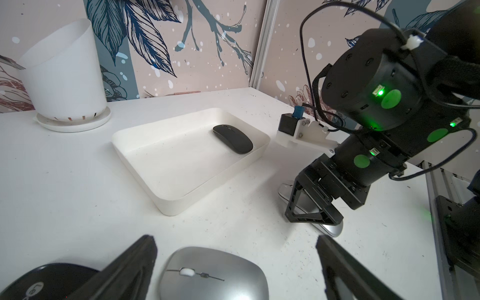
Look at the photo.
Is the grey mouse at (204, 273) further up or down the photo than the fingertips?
down

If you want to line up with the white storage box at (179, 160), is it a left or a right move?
left

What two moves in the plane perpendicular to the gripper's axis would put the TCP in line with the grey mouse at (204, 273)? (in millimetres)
34 mm left, then 97 mm down

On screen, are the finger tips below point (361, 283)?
no

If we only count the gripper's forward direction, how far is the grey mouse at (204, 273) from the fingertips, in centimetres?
approximately 3.6 cm

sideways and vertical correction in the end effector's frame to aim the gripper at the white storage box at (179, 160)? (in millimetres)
113 mm left, then 82 mm down

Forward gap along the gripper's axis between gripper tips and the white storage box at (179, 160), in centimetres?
approximately 21.8 cm

